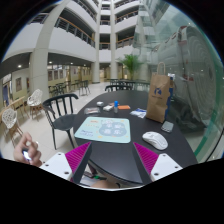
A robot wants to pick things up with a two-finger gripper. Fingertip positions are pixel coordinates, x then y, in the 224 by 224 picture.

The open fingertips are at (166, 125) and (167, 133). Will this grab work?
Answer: No

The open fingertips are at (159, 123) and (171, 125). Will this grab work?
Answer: No

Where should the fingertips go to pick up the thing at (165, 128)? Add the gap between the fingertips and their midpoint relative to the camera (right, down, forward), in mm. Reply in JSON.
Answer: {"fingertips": [[161, 126], [173, 128]], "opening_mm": 83, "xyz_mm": [321, 89, 425]}

